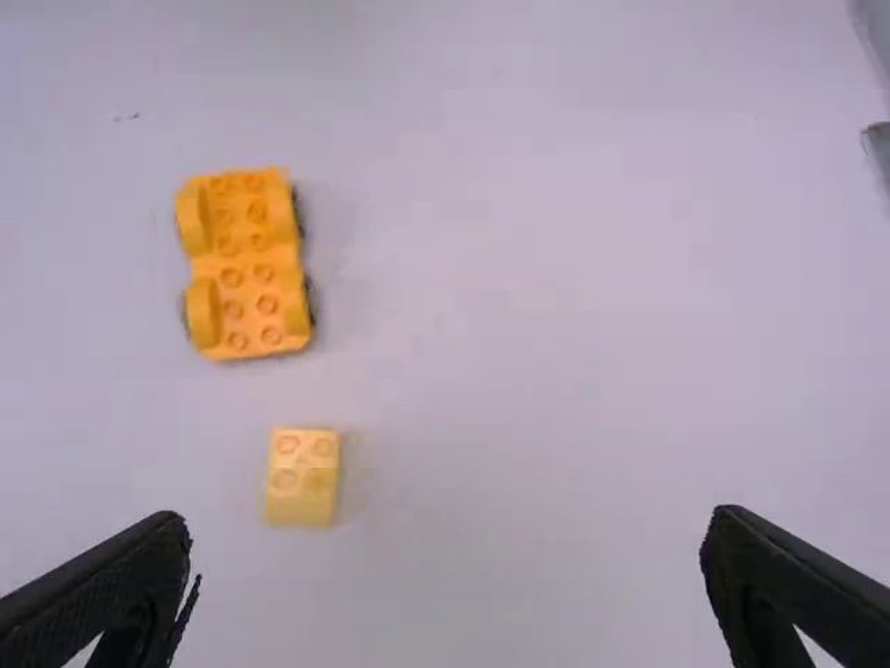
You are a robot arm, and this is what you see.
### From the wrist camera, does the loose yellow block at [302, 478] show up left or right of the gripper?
Compared with the jaws, the loose yellow block at [302, 478] is off to the left.

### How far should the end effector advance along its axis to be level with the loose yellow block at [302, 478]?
The approach-axis offset between the TCP and the loose yellow block at [302, 478] is 129mm.

